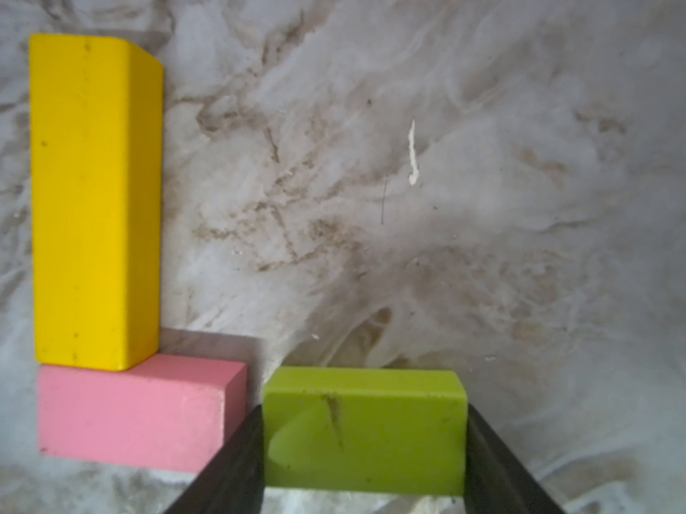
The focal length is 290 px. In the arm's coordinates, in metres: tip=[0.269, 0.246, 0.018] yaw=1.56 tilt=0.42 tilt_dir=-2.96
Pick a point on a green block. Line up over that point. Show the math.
Green block: at (360, 429)
Spot straight below the gripper: (366, 420)
Gap right in the picture ≈ -0.001 m
Gap up in the picture ≈ 0.004 m
Picture right, in the arm's axes = (cos(yaw), sin(yaw)) = (cos(1.56), sin(1.56)) = (0.011, 1.000)
Picture up, in the arm's axes = (-sin(yaw), cos(yaw)) = (-1.000, 0.011)
Move = gap right × picture right + gap up × picture up = -0.001 × (0.011, 1.000) + 0.004 × (-1.000, 0.011) = (-0.004, -0.001) m
Target = tip + move = (0.269, 0.246) + (-0.004, -0.001) = (0.265, 0.245) m
Distance to move = √((-0.004)² + (-0.001)²) = 0.004 m
Already lined up (within 0.02 m)? 0.004 < 0.02, so yes
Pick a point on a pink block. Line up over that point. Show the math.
Pink block: at (157, 414)
Spot straight below the gripper: (366, 420)
Gap right in the picture ≈ -0.063 m
Gap up in the picture ≈ 0.004 m
Picture right, in the arm's axes = (cos(yaw), sin(yaw)) = (cos(1.56), sin(1.56)) = (0.011, 1.000)
Picture up, in the arm's axes = (-sin(yaw), cos(yaw)) = (-1.000, 0.011)
Move = gap right × picture right + gap up × picture up = -0.063 × (0.011, 1.000) + 0.004 × (-1.000, 0.011) = (-0.005, -0.063) m
Target = tip + move = (0.269, 0.246) + (-0.005, -0.063) = (0.264, 0.183) m
Distance to move = √((-0.005)² + (-0.063)²) = 0.063 m
Already lined up (within 0.02 m)? 0.063 ≥ 0.02, so no
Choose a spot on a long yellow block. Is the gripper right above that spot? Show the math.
Long yellow block: at (94, 77)
Spot straight below the gripper: (366, 420)
Gap right in the picture ≈ -0.077 m
Gap up in the picture ≈ 0.097 m
Picture right, in the arm's axes = (cos(yaw), sin(yaw)) = (cos(1.56), sin(1.56)) = (0.011, 1.000)
Picture up, in the arm's axes = (-sin(yaw), cos(yaw)) = (-1.000, 0.011)
Move = gap right × picture right + gap up × picture up = -0.077 × (0.011, 1.000) + 0.097 × (-1.000, 0.011) = (-0.098, -0.076) m
Target = tip + move = (0.269, 0.246) + (-0.098, -0.076) = (0.171, 0.170) m
Distance to move = √((-0.098)² + (-0.076)²) = 0.124 m
Lined up (within 0.02 m)? 0.124 ≥ 0.02, so no
